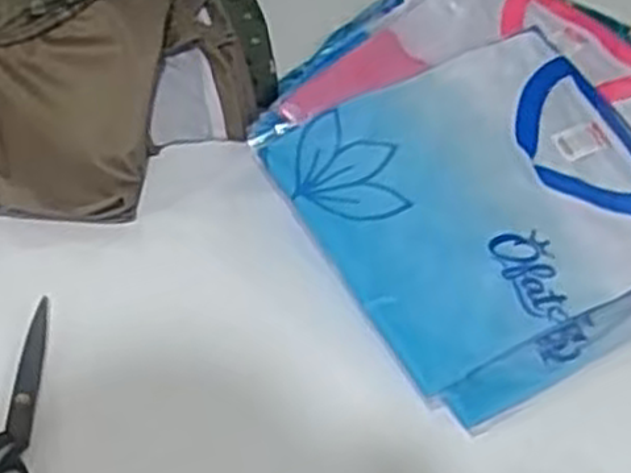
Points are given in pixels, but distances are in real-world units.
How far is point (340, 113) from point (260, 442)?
0.990 feet

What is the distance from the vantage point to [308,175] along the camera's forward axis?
2.712 ft

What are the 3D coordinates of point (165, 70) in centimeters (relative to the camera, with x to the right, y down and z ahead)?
(-13.6, -15.0, 88.2)

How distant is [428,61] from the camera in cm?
91.2

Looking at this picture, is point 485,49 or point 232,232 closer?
point 232,232

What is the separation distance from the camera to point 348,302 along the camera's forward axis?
2.576ft

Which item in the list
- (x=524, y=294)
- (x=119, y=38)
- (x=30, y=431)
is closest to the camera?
(x=30, y=431)

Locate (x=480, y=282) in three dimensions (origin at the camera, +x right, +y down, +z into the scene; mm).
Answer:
(131, 37, 787)

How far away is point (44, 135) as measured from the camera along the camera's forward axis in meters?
0.854

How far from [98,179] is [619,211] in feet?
1.483

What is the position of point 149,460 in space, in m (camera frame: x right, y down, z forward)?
(-0.122, 0.164, 0.701)

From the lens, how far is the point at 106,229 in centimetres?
84.0

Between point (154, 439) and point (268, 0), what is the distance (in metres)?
0.607

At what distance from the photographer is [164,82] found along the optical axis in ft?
2.898

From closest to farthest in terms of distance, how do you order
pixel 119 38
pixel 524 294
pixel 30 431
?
pixel 30 431
pixel 524 294
pixel 119 38

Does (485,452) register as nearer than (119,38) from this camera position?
Yes

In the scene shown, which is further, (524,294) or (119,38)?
(119,38)

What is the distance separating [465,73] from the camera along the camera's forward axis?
2.952 ft

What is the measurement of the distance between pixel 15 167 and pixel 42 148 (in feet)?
0.101

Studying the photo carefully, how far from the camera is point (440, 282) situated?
78.7cm

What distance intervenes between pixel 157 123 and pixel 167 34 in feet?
0.261

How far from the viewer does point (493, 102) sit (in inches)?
34.41

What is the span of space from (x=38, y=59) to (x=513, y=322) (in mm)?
471
